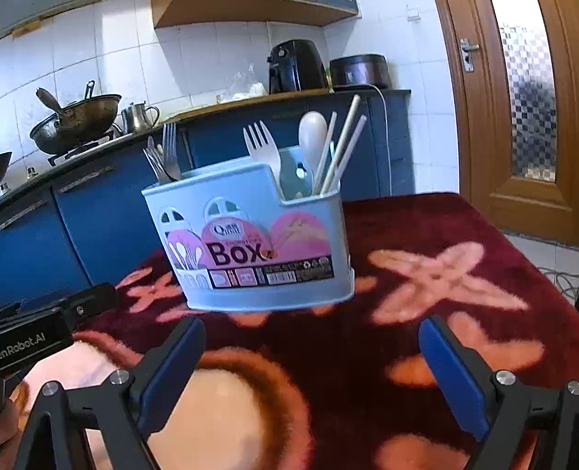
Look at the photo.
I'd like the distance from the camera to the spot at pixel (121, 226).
Estimated at 24.6 inches.
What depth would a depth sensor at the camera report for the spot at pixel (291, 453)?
Depth: 5.0 inches.
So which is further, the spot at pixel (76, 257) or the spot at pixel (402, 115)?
I'd go with the spot at pixel (402, 115).
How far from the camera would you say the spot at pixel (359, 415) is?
Its depth is about 5.5 inches.
